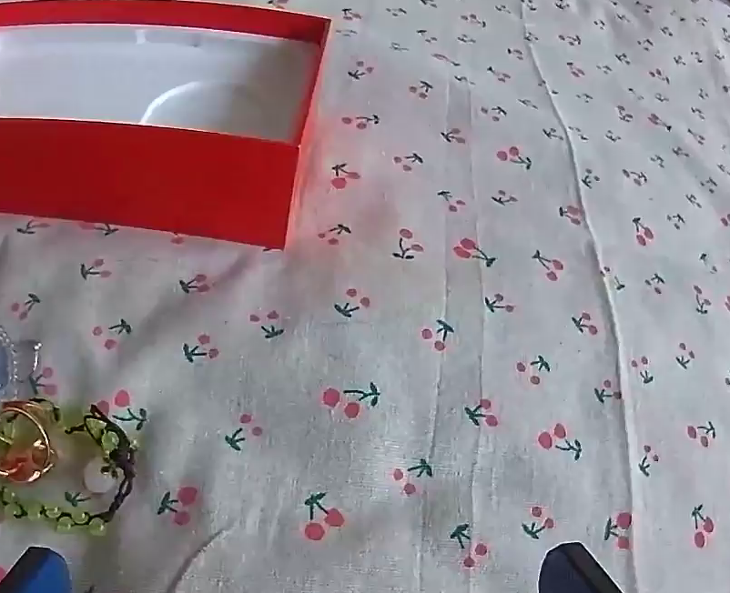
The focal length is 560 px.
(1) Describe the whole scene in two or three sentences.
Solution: A pale cloth printed with small cherries covers the surface, with a few creases running through it. An open red box with a white interior sits at the upper left, and some jewelry, including a beaded bracelet, lies at the lower left. The dark tips of a gripper show at the bottom edge.
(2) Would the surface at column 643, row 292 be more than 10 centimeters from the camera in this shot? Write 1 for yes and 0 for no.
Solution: 1
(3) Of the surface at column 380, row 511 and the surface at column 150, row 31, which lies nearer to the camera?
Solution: The surface at column 380, row 511.
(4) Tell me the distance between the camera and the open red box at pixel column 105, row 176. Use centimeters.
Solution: 19.0 centimeters.
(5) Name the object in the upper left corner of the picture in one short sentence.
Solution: It is an open red box with a white inside.
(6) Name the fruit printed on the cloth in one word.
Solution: Cherries
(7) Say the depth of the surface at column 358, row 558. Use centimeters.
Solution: 15.4 centimeters.
